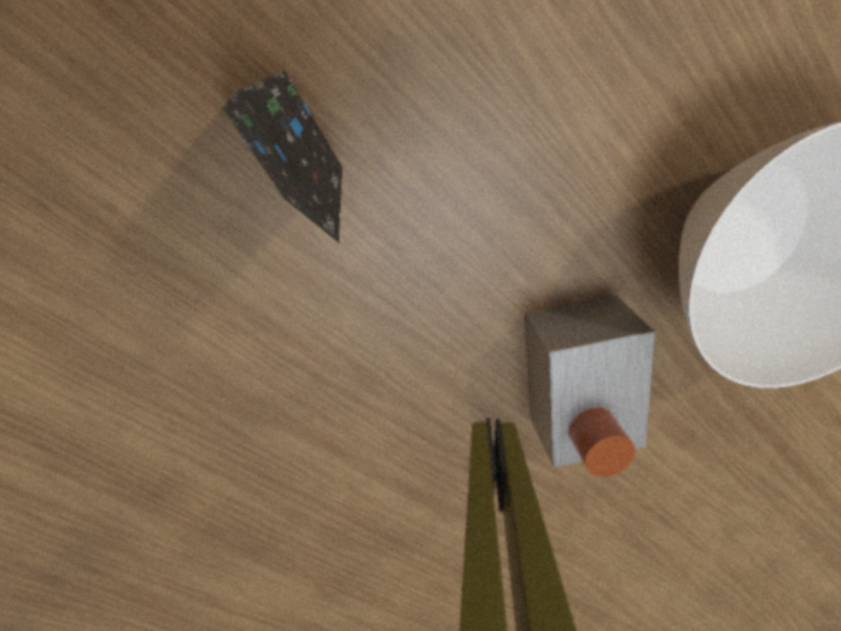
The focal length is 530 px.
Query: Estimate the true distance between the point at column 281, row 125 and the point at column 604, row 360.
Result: 16.6 cm
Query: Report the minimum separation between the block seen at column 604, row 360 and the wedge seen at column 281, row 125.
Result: 11.2 cm
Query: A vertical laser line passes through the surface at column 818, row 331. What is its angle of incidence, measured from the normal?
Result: 65°
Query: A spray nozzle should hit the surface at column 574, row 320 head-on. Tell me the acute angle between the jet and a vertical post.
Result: 90°
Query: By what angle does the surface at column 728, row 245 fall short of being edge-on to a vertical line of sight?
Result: 90°
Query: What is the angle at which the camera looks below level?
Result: 62°
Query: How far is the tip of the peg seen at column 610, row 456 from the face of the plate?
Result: 2.1 cm
